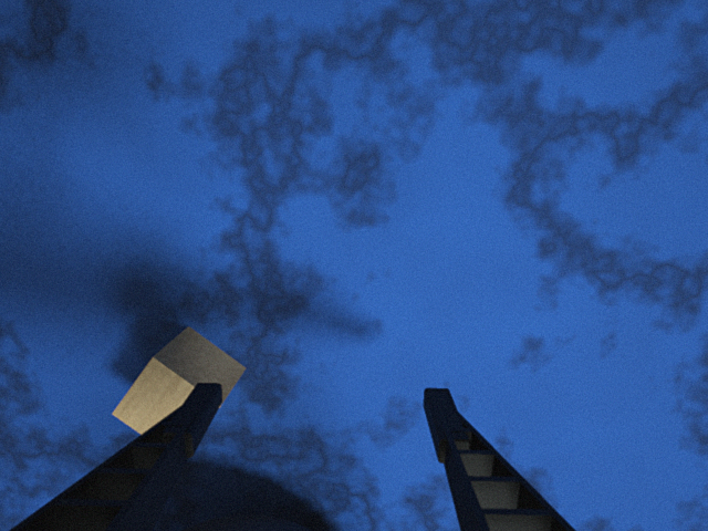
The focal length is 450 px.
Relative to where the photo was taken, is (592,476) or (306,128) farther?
(592,476)

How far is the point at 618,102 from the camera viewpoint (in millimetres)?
186

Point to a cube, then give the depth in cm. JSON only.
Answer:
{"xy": [176, 379], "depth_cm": 19.2}

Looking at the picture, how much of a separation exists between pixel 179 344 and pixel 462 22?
18.6 centimetres

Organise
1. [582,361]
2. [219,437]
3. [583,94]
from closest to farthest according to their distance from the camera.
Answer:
[583,94], [582,361], [219,437]

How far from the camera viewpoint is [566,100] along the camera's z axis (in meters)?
0.19

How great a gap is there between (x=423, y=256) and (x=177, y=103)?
0.424 feet

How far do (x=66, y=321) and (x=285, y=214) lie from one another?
0.13 meters

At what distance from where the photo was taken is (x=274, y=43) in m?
0.19

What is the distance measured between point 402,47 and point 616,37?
86 millimetres

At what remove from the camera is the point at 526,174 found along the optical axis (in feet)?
0.64

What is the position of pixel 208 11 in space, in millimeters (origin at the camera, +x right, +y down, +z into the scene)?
(-61, -107, 189)

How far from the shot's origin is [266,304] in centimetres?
21.9

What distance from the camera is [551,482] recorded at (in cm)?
23.0

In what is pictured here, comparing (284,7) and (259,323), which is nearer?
(284,7)

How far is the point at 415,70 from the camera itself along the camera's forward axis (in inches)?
7.43

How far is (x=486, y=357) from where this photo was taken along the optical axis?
0.22 meters

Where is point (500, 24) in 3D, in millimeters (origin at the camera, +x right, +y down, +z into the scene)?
(59, -97, 182)
